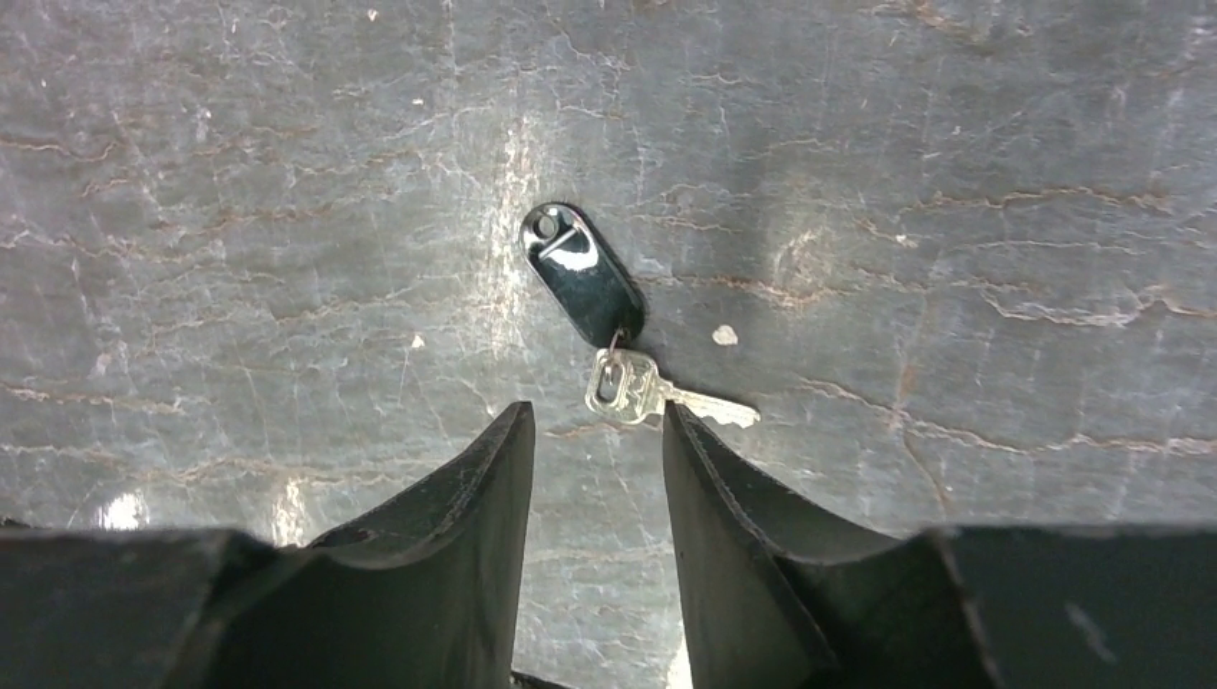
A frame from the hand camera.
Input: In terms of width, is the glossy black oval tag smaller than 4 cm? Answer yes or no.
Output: Yes
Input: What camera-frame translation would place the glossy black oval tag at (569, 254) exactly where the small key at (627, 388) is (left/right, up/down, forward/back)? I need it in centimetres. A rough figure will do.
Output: Right: 2 cm; down: 4 cm; forward: 1 cm
